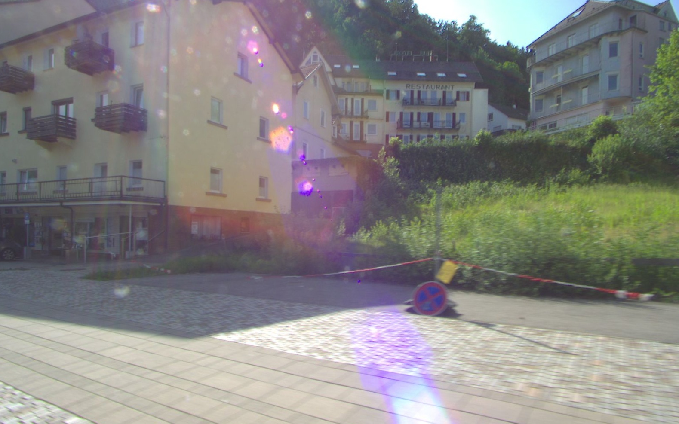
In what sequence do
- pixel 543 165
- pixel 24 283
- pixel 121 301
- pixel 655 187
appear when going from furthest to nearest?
pixel 543 165, pixel 655 187, pixel 24 283, pixel 121 301

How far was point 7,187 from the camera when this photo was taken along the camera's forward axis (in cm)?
2240

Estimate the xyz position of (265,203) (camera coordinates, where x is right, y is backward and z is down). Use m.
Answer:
(-4.84, -27.50, -0.49)

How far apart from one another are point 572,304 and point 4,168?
32.3 metres

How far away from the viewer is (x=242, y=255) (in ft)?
59.1

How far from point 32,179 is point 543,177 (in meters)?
36.7

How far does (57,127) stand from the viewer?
22.7m

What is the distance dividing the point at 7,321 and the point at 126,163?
1667cm

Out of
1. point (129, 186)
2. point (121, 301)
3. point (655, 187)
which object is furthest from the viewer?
point (655, 187)

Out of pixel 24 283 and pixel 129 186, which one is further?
pixel 129 186

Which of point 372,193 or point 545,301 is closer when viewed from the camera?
point 545,301

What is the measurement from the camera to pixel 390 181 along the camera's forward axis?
32.0m

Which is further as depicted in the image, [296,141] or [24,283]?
[296,141]

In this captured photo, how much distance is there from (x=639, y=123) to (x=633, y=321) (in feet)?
103

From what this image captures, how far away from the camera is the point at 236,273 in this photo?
14.2m

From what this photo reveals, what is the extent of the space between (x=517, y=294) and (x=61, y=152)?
1001 inches

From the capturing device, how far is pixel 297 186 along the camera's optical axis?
36088 millimetres

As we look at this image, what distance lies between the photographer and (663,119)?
3465 cm

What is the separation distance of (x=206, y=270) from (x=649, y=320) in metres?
12.5

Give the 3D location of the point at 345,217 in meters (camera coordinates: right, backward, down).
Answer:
(0.37, -24.79, 0.32)

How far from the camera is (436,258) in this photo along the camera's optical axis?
11.5 m

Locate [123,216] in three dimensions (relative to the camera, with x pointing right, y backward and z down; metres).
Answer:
(-11.31, -21.91, 0.22)

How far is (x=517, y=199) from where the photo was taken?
2653 centimetres
